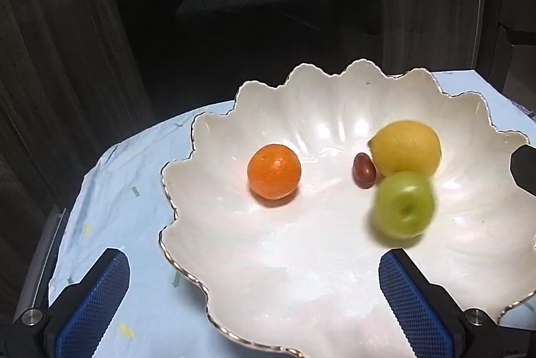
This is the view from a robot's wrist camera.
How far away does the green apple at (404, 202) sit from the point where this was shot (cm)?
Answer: About 19.3 centimetres.
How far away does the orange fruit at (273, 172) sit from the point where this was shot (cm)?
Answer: About 24.7 centimetres.
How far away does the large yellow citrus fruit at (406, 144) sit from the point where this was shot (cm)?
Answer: About 21.7 centimetres.
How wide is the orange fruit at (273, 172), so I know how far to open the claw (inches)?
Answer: About 1.7 inches.
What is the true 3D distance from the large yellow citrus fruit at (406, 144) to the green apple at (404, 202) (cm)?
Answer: About 4.9 centimetres.
